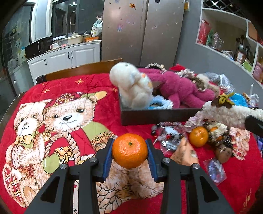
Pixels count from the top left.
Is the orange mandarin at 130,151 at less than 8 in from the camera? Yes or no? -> yes
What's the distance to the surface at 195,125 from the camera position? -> 15.9 cm
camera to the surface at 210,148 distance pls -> 15.7 cm
